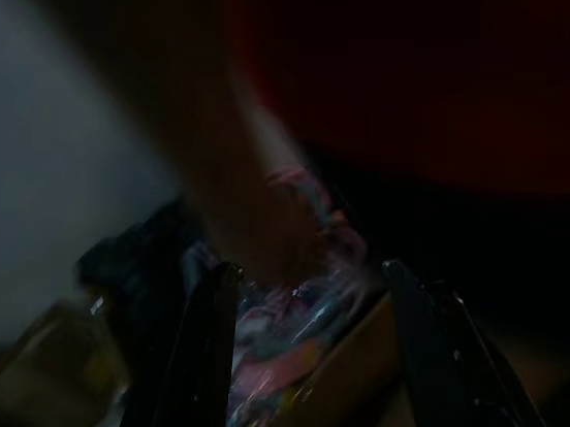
What distance is point column 97, row 330 from the camera at?
[A] 86 centimeters
[B] 57 centimeters
[C] 38 centimeters
[D] 26 centimeters
-> A
What distance is point column 499, row 370 from the camera at?
[A] 15 centimeters
[B] 7 centimeters
[C] 4 centimeters
[D] 2 centimeters
-> B
What distance is point column 17, row 374 from the camera at?
[A] 158 centimeters
[B] 87 centimeters
-> B
What distance is point column 42, row 411 from the camera at?
[A] 87 centimeters
[B] 147 centimeters
-> A
What distance is point column 3, row 188 from the camera at?
[A] 41 centimeters
[B] 29 centimeters
[C] 83 centimeters
[D] 58 centimeters
-> C
What distance is point column 52, row 334 from the camera at?
[A] 620 centimeters
[B] 170 centimeters
[C] 324 centimeters
[D] 89 centimeters
-> D
Point column 112, row 316 is how far from the camera?
[A] 281 centimeters
[B] 155 centimeters
[C] 85 centimeters
-> C
